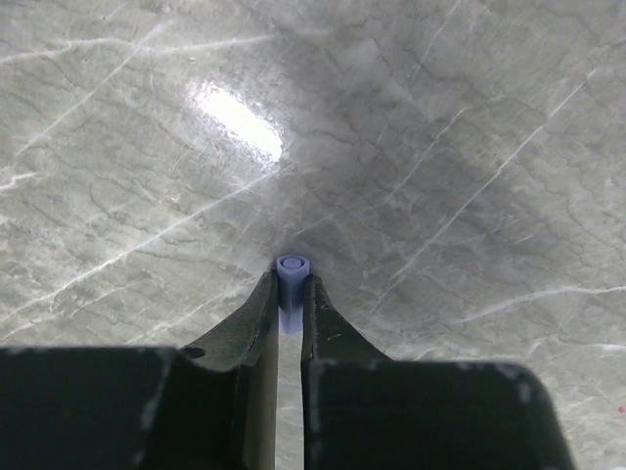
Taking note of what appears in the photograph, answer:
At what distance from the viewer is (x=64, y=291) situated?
6.65 inches

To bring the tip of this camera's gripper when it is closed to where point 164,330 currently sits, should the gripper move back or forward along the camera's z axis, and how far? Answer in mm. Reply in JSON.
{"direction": "forward", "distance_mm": 25}

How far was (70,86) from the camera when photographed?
0.12m

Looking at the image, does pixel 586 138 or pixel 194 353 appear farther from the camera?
pixel 586 138

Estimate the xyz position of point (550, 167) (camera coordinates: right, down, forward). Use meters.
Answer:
(0.076, -0.022, 0.121)

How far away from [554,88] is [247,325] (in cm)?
10.9

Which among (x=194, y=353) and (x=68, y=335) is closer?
(x=194, y=353)

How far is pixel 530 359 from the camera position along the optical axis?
161 millimetres

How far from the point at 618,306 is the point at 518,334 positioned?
0.120ft

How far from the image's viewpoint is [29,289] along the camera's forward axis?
0.17 metres

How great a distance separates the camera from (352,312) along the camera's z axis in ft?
0.52

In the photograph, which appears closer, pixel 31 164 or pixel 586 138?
pixel 586 138

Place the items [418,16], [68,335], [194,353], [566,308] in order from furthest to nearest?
[68,335]
[566,308]
[418,16]
[194,353]

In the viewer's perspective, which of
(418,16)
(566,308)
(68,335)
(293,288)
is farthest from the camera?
(68,335)

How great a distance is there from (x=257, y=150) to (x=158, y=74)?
0.04 m

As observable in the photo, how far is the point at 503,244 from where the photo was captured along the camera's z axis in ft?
0.45

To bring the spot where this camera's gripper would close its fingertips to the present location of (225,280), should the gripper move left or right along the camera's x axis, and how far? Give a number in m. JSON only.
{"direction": "left", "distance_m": 0.029}

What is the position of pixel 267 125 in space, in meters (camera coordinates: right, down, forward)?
(-0.014, -0.036, 0.124)

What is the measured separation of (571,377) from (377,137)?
0.14 metres

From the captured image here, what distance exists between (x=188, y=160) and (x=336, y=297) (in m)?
0.08

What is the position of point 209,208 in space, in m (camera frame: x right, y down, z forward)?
(-0.037, -0.011, 0.141)

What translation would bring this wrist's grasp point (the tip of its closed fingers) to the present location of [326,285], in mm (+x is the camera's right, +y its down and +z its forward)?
(12, 1, 3)

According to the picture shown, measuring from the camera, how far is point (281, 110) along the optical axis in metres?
0.12

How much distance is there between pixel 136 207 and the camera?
0.472 feet

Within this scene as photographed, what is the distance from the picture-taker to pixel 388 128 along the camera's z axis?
12.0 cm

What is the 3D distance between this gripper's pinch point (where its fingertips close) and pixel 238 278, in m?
0.03
